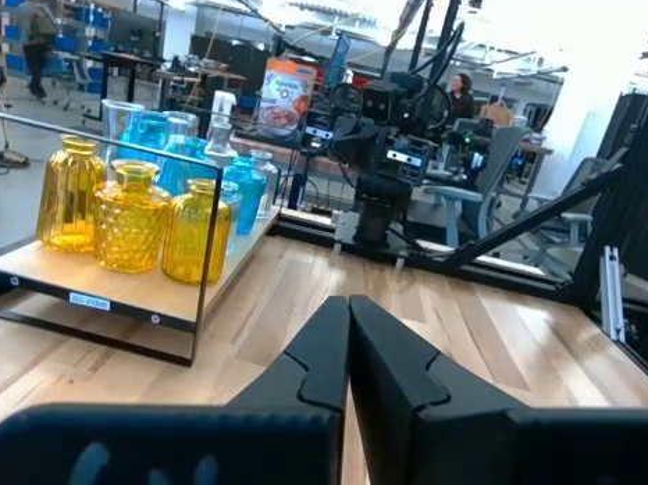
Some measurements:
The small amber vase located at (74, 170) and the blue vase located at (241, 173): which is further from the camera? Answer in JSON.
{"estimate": "blue vase"}
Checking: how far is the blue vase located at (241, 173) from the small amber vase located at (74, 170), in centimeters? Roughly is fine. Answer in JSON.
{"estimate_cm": 21}
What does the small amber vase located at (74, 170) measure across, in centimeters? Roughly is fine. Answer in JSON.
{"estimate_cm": 5}
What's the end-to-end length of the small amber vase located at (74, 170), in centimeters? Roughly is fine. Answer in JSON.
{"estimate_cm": 11}
